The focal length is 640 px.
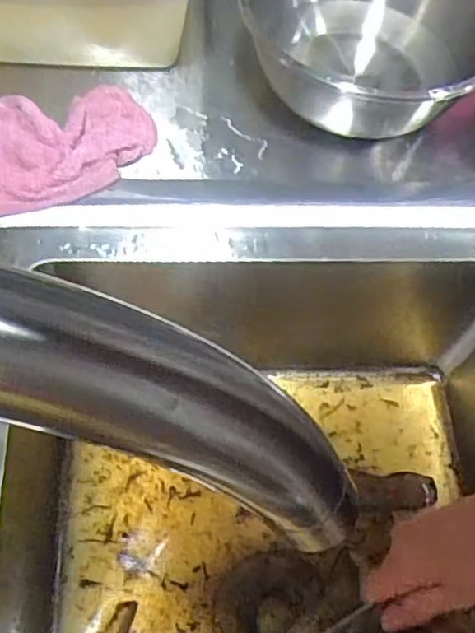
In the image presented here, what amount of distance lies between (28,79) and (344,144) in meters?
0.312

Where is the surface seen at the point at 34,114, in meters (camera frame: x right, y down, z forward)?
(-0.177, -0.177, 0.558)

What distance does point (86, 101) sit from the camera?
0.582 metres

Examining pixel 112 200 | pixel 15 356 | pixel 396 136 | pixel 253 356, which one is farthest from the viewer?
pixel 253 356

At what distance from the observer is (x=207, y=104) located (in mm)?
609

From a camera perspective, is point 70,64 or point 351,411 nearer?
point 70,64

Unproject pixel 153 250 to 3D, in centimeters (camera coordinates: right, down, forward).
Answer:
(-6.7, -5.3, 51.5)

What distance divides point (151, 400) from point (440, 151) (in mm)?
581

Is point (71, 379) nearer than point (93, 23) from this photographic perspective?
Yes

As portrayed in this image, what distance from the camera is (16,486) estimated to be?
607mm

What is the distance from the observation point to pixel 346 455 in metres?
0.667

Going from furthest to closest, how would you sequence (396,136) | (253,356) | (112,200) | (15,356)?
(253,356) → (396,136) → (112,200) → (15,356)

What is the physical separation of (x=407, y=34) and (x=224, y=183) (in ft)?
0.860

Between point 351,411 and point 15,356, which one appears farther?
point 351,411

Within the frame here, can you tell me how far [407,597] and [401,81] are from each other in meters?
0.477

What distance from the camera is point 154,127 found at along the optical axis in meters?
0.583

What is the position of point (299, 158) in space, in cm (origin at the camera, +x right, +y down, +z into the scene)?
(5.5, -14.2, 58.3)

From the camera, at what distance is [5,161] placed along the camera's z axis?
0.538 meters

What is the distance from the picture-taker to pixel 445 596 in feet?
1.281

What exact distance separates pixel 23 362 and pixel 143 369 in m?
0.019

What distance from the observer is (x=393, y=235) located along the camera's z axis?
54.6 centimetres

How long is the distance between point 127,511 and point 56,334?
22.12 inches

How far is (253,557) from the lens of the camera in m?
0.611
